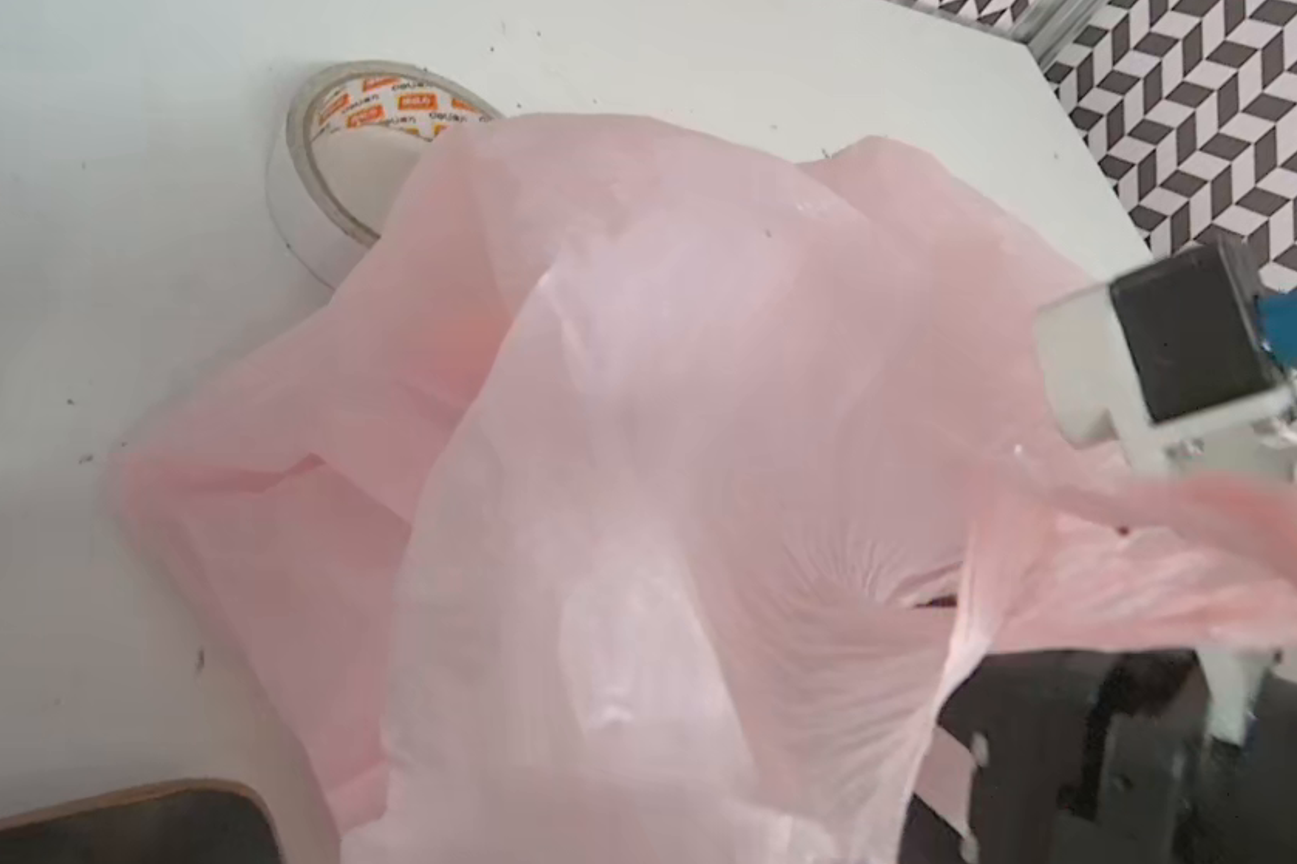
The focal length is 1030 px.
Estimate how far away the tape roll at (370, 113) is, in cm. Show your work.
Physical size ≈ 8.0 cm
Opposite edges: (278, 229), (428, 71)
Size in pixels = √((428 − 278)² + (229 − 71)²) = 218 px
Distance from the camera = focal length × physical size ÷ size in pixels = 1030 × 8.0 ÷ 218 = 37.8 cm
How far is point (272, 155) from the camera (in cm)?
34.6
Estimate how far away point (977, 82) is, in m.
0.72
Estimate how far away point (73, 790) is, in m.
0.23
